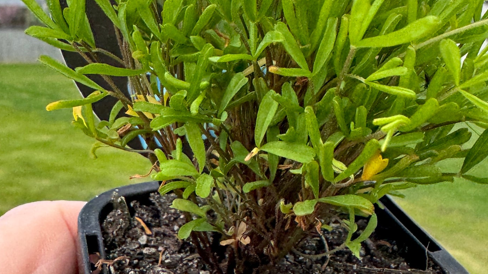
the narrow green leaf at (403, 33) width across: 3 millimetres
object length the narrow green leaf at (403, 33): 18 millimetres
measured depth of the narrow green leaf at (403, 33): 184 millimetres
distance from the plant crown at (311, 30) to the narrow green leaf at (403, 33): 31 millimetres
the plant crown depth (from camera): 209 millimetres
